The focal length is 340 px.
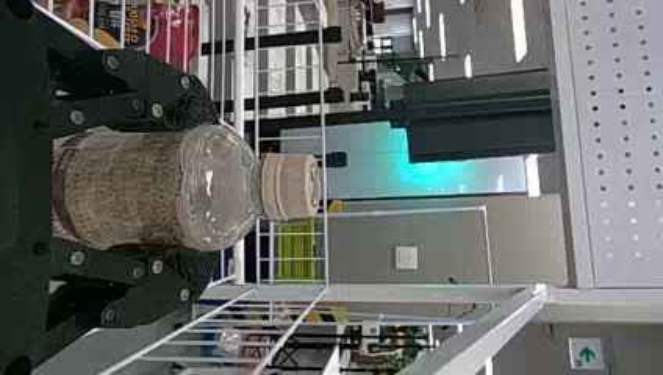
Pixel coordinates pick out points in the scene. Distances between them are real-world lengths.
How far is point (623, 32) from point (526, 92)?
3.298 ft

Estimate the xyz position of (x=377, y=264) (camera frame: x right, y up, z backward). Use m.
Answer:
(0.235, -0.452, -1.946)

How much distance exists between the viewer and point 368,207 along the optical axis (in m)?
2.024

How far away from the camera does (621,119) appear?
329 millimetres

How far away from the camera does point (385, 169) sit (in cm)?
205.3

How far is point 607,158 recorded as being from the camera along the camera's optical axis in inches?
12.87

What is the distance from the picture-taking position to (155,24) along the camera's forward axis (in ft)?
1.258

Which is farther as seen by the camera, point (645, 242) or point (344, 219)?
point (344, 219)

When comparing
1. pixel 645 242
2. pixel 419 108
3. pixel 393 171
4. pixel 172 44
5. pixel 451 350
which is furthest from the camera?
pixel 393 171

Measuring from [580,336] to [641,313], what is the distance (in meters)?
0.814

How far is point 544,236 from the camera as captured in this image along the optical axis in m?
1.826

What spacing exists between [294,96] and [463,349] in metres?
1.586

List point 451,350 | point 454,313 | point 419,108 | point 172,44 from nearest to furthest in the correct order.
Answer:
point 451,350, point 172,44, point 419,108, point 454,313

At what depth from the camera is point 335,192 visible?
2.082m

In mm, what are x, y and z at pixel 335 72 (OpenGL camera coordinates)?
(-23, 2161, -6458)

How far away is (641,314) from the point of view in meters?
1.735

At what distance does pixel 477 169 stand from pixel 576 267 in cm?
178.2

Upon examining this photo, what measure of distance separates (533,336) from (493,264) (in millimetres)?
1229

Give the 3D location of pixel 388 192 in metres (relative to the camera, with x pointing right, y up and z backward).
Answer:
(0.310, -0.041, -2.034)

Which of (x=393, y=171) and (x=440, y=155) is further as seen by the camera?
(x=393, y=171)

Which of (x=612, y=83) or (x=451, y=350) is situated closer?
(x=451, y=350)

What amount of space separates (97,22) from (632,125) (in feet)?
1.843

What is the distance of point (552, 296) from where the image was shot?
1.046 feet
